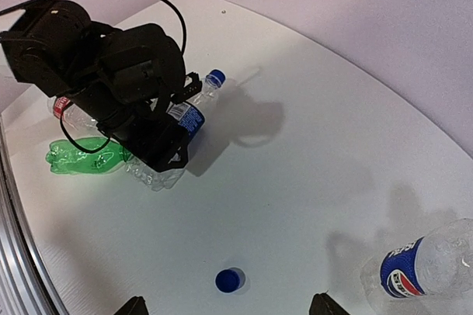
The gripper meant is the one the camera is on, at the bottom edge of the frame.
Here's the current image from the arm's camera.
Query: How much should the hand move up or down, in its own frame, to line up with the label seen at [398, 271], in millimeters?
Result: It's 85 millimeters down.
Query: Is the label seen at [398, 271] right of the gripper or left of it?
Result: Should be right.
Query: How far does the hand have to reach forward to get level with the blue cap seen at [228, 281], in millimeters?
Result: 169 millimeters ahead.
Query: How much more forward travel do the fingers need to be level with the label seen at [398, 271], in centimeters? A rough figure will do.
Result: Something like 9 centimeters.
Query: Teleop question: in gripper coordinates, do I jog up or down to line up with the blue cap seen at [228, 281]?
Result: It's down in the gripper's frame.
